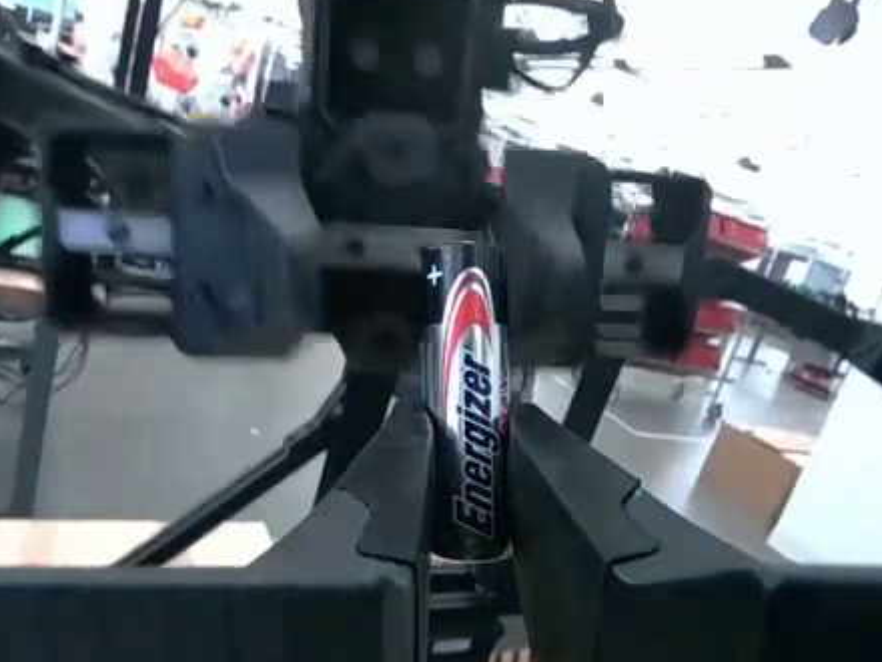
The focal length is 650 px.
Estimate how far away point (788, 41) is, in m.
3.822
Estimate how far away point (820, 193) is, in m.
3.881
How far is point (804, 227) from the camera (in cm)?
395.4
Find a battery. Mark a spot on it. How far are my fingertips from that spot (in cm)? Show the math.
Where the fingertips would meet: pixel (475, 437), depth ~ 11.0 cm
Battery: pixel (466, 336), depth ~ 9.7 cm
Ahead = object depth - fingertip depth = 9.7 - 11.0 = -1.3 cm
Right of the fingertips ~ -0.2 cm
Down from the fingertips ~ -1.7 cm
Straight-line distance = sqrt(ahead**2 + right**2 + down**2) = sqrt((-1.3)**2 + (-0.2)**2 + (-1.7)**2) = 2.1 cm
